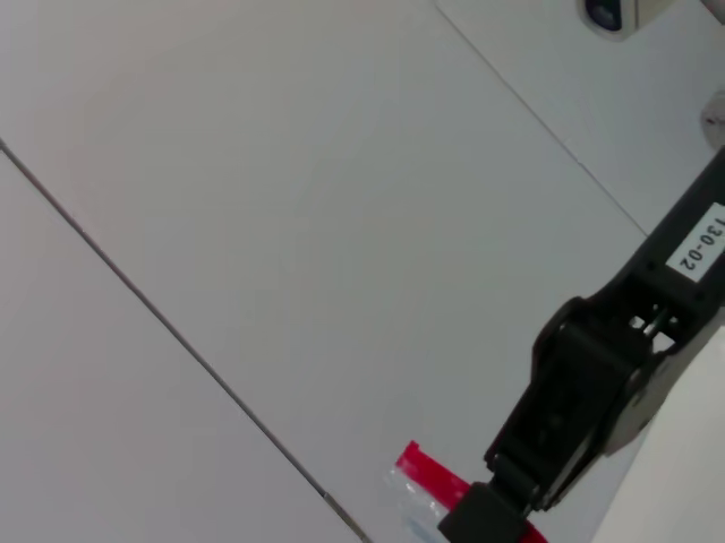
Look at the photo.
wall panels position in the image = 283,226
